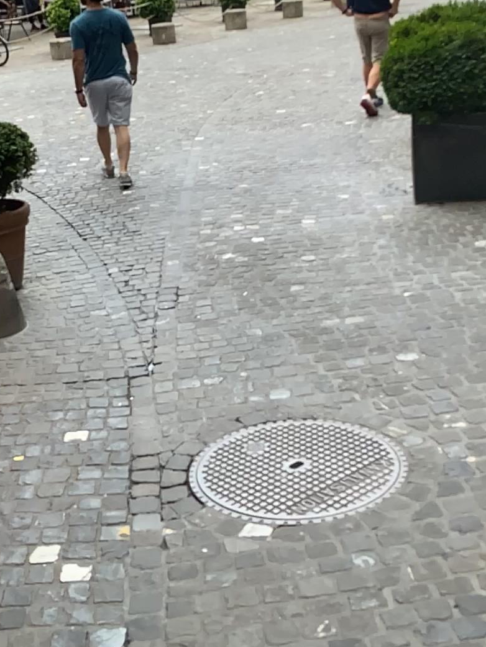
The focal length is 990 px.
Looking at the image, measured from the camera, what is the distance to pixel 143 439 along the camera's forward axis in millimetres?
3697

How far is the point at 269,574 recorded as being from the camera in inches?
111

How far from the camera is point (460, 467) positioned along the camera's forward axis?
10.7 feet

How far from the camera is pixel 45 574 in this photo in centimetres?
289

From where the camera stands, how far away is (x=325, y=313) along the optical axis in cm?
473

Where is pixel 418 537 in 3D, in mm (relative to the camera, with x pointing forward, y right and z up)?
(2916, 497, -607)

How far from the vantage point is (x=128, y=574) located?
2.88 m

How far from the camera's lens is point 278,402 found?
390 centimetres

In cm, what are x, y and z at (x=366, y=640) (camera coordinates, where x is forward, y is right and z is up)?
(252, 30, -77)

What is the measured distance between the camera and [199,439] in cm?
367

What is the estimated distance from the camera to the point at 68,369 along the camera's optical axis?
4.39 meters
